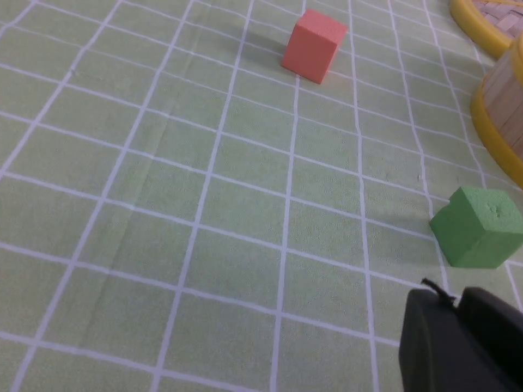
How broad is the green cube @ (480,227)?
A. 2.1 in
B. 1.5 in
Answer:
A. 2.1 in
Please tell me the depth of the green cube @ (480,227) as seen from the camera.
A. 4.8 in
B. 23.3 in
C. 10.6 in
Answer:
C. 10.6 in
